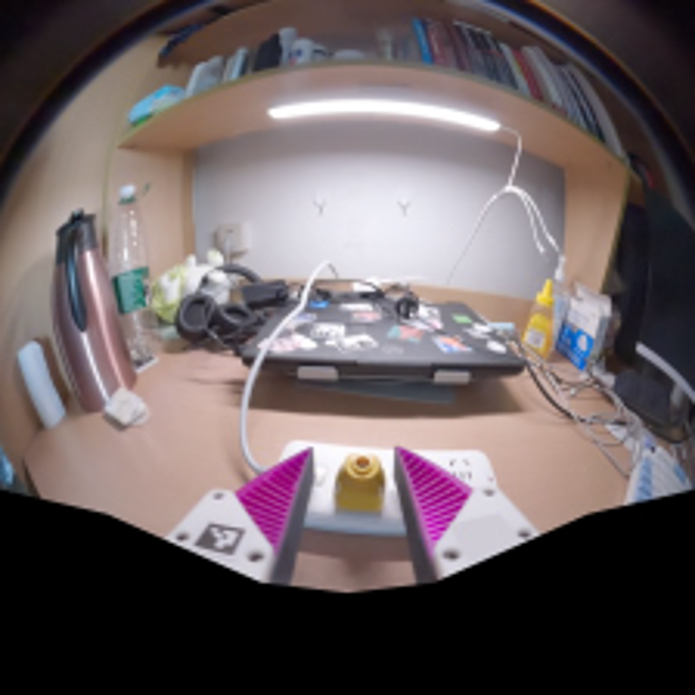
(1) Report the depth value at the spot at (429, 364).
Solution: 29.3 centimetres
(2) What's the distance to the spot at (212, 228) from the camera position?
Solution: 68.6 centimetres
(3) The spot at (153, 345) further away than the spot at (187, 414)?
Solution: yes
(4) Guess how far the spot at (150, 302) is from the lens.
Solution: 38.8 centimetres
